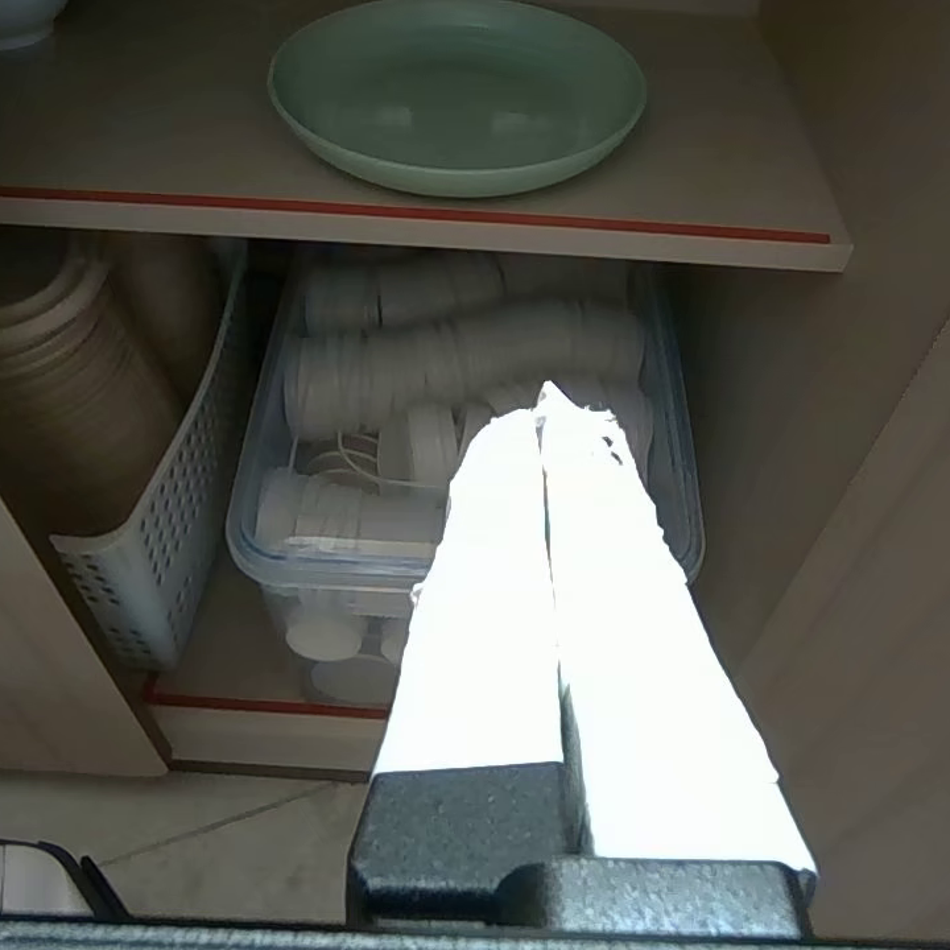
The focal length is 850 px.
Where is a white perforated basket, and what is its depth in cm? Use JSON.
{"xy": [177, 528], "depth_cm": 64.0}
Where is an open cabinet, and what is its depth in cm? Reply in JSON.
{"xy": [944, 437], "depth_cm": 30.4}
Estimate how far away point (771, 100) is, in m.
0.474
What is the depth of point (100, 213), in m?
0.414
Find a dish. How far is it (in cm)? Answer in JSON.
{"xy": [455, 93], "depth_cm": 47.4}
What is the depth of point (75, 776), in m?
0.721
